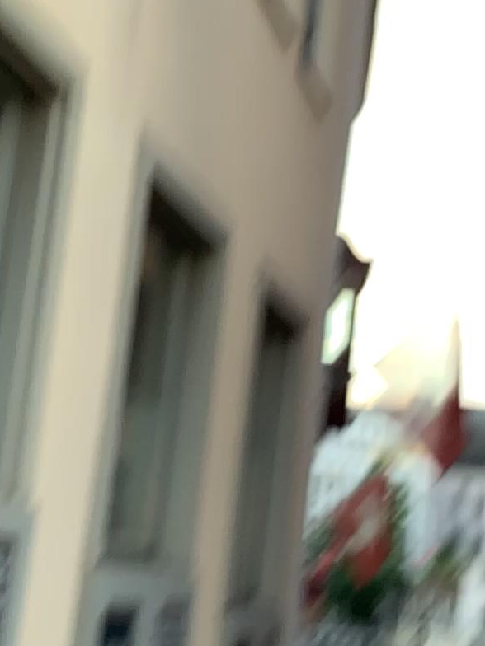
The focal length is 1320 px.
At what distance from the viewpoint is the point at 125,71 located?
4.91 metres

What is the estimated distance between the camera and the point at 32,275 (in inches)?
172

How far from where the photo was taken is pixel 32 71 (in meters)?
4.33

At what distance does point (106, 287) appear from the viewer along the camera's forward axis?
15.7ft

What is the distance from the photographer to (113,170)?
4791 mm
